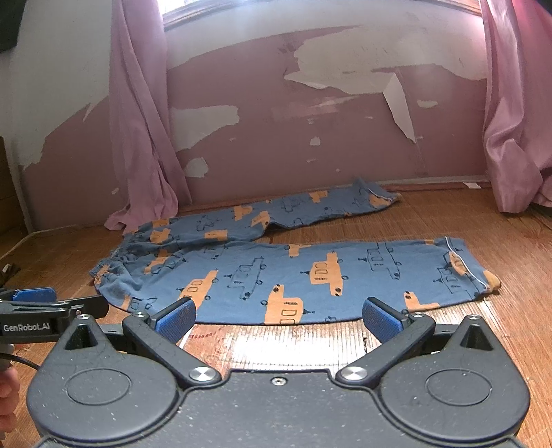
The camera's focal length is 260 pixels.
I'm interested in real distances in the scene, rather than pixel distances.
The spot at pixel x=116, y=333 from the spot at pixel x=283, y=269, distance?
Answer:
Roughly 296 millimeters.
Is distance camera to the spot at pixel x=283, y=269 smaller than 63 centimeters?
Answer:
Yep.
